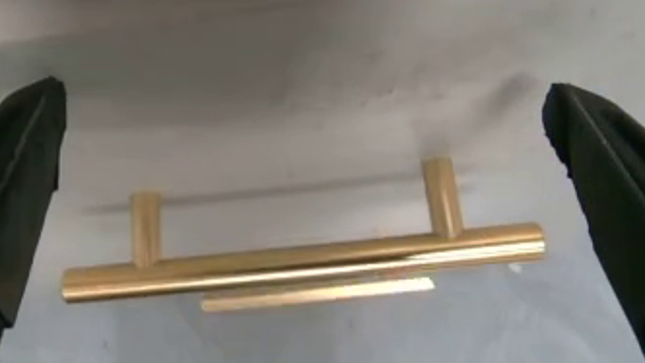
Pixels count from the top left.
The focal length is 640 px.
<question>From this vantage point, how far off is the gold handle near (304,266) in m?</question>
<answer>0.227</answer>
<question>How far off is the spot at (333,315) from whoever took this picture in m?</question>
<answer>0.663</answer>
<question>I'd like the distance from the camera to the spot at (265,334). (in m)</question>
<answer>0.664</answer>
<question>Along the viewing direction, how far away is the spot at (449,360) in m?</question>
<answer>0.651</answer>
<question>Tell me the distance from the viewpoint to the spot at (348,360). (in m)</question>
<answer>0.654</answer>
